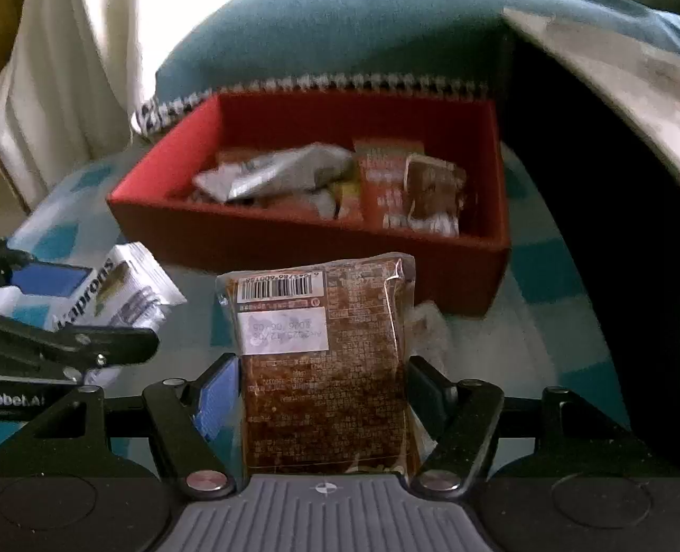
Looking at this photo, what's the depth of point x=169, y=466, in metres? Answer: ~0.061 m.
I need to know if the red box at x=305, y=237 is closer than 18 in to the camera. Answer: Yes.
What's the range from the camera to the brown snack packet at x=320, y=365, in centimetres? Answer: ~13.9 cm.
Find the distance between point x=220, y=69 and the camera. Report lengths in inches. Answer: ~14.1 in.
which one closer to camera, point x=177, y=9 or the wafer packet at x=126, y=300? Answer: The wafer packet at x=126, y=300.
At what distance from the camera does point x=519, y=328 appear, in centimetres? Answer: ~24.9 cm.
